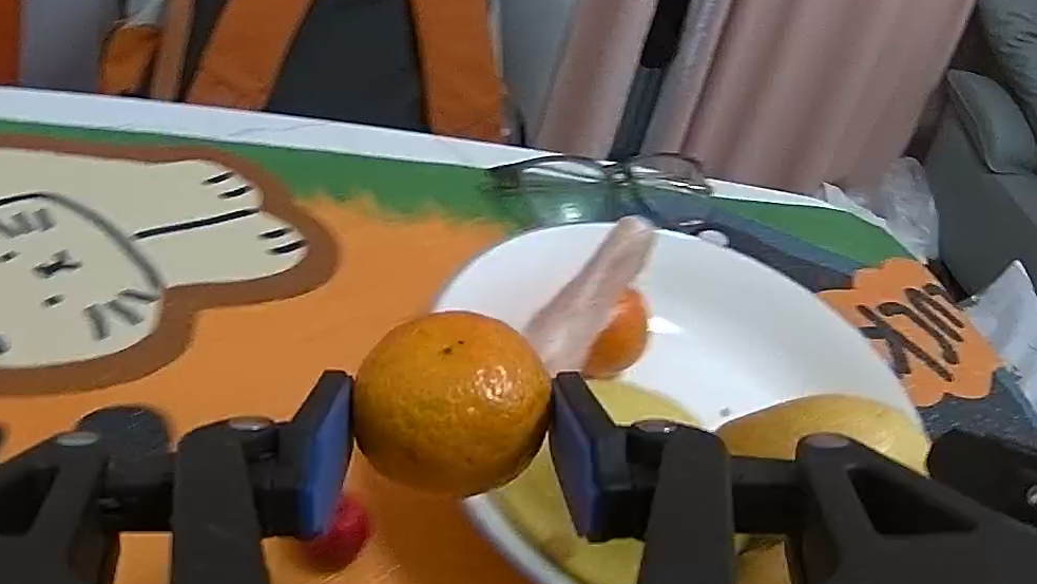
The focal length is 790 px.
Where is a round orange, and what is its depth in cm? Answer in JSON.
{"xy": [453, 393], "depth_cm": 12.5}
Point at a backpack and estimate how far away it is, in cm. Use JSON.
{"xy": [353, 6], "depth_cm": 65.6}
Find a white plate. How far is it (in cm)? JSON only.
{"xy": [740, 340], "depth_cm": 32.8}
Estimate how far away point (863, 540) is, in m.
0.068
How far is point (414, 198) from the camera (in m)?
0.407
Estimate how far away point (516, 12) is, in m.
0.719
